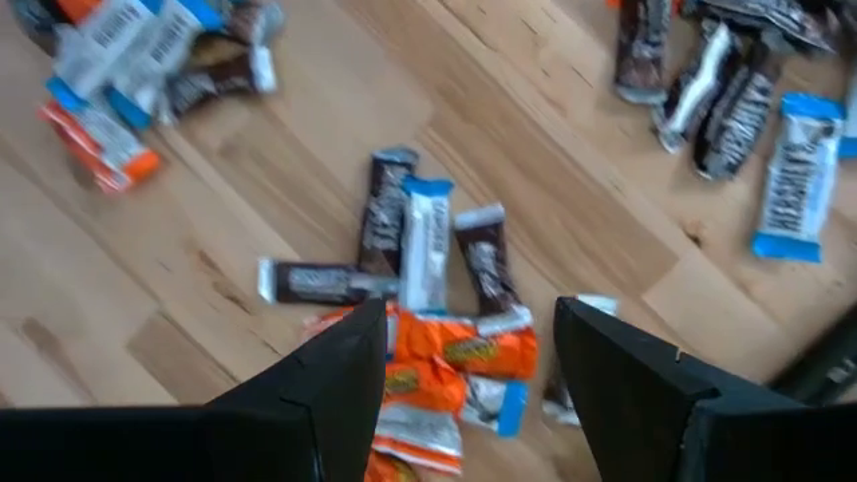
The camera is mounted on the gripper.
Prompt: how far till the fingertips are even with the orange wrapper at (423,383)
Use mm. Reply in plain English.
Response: For the fingertips to be even with the orange wrapper at (423,383), the arm must advance 105 millimetres.

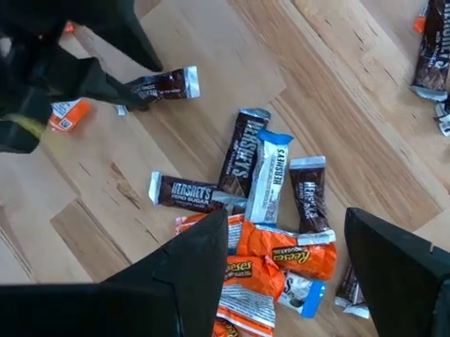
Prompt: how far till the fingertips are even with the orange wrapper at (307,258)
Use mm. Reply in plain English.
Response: For the fingertips to be even with the orange wrapper at (307,258), the arm must advance 120 millimetres.

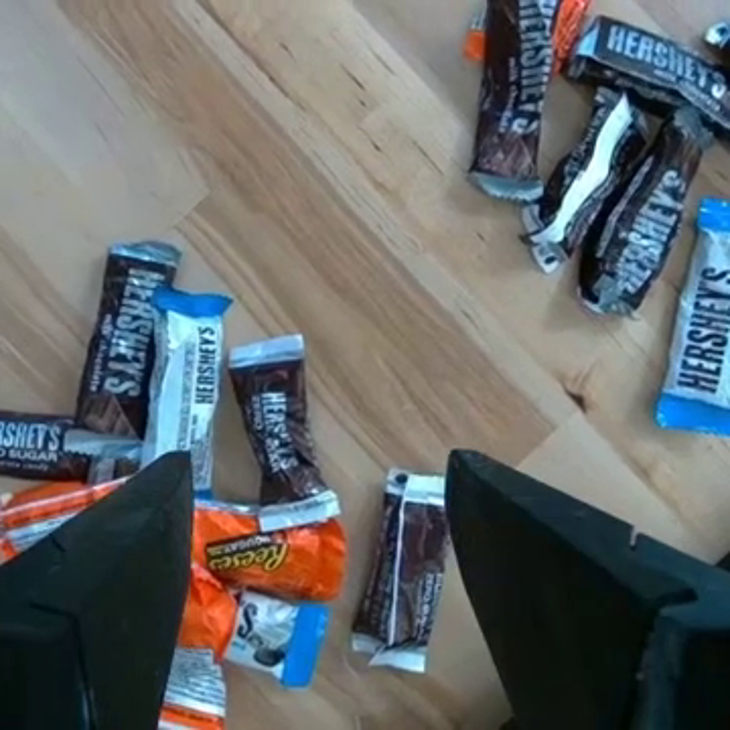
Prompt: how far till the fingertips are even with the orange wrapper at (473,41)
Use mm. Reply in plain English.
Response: For the fingertips to be even with the orange wrapper at (473,41), the arm must advance 208 millimetres.

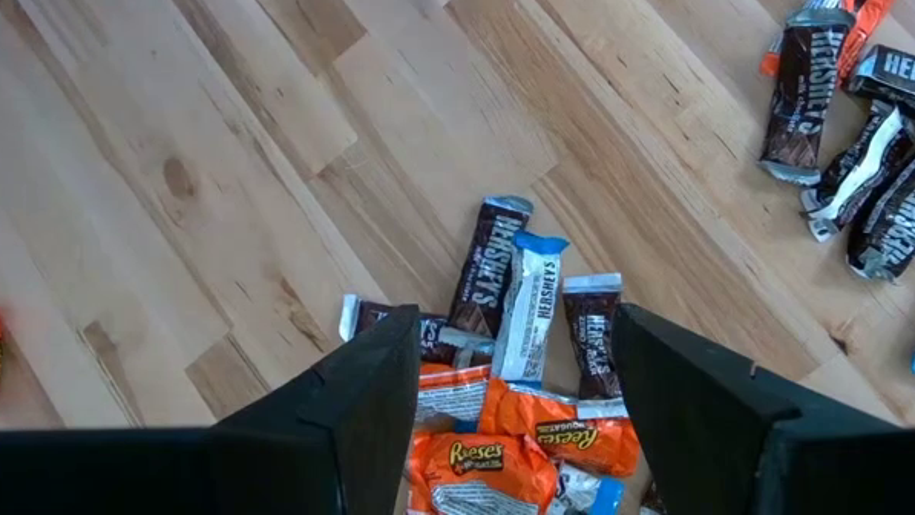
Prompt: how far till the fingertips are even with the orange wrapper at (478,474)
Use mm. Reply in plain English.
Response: For the fingertips to be even with the orange wrapper at (478,474), the arm must advance 98 millimetres.

